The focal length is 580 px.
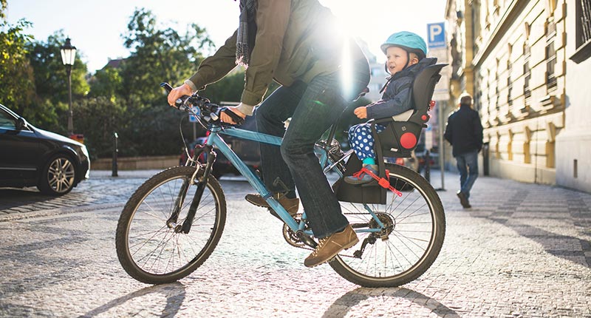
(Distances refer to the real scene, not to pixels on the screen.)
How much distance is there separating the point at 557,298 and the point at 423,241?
780 millimetres

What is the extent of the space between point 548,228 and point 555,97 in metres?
8.04

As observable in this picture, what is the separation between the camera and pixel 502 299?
3145 mm

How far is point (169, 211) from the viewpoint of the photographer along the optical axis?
133 inches

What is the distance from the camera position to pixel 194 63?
4488cm

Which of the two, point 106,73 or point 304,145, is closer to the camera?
point 304,145

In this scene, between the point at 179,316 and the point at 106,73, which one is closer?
the point at 179,316

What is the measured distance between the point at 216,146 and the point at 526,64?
15446mm

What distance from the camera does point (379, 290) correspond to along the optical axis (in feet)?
11.1

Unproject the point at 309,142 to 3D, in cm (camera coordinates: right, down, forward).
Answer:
(8, -9, 329)

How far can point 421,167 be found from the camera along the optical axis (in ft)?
107

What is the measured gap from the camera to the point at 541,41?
14.7 m

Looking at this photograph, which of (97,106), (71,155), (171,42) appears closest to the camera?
(71,155)

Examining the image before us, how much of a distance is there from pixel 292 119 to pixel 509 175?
16977mm

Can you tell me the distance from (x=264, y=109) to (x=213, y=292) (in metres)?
1.16

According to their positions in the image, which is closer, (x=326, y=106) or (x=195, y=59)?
(x=326, y=106)

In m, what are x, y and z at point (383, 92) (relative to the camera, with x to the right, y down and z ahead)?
(0.57, -0.44, 3.79)

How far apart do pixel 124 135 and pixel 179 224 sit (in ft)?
100.0

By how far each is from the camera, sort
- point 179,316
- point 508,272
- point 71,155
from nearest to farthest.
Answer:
point 179,316 → point 508,272 → point 71,155

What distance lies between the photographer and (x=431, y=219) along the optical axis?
347 centimetres

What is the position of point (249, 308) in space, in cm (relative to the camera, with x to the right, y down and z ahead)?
(-23, 76, 293)

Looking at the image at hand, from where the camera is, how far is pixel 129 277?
3568 mm

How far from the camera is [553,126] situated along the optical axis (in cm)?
1372
